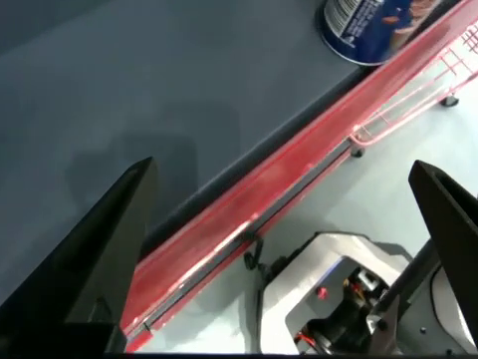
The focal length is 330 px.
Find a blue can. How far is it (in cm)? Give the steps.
Location: (362, 23)
Edge pixels: (322, 32), (394, 32)
Apparent span = 394 - 322 = 72 px
Actual span ≈ 4.8 cm
Depth = focal length * actual span / apparent span = 330 * 4.8 / 72 = 22.0 cm
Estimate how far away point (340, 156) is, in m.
1.14
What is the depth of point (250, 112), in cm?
20.6
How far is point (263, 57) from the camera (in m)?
0.22
